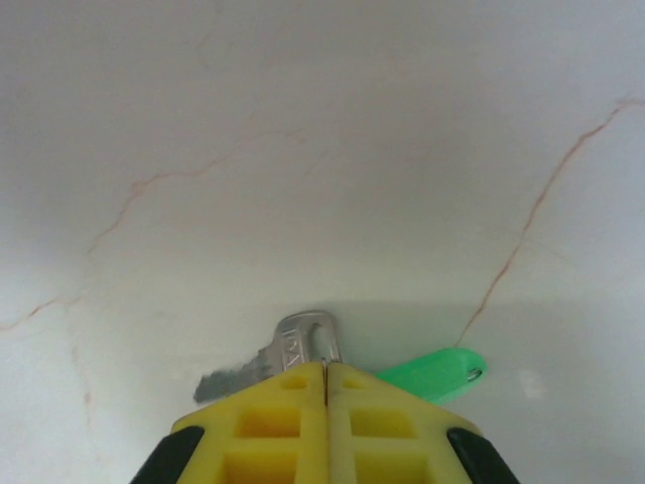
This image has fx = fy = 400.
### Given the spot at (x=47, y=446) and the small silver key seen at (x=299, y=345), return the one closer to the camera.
the small silver key seen at (x=299, y=345)

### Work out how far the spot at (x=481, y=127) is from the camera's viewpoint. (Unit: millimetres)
Maybe 97 mm.

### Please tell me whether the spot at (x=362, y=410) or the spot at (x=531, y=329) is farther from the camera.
Farther: the spot at (x=531, y=329)

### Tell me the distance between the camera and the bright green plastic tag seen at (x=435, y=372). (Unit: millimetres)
About 103 mm from the camera.

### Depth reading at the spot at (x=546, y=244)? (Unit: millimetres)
Approximately 99 mm.

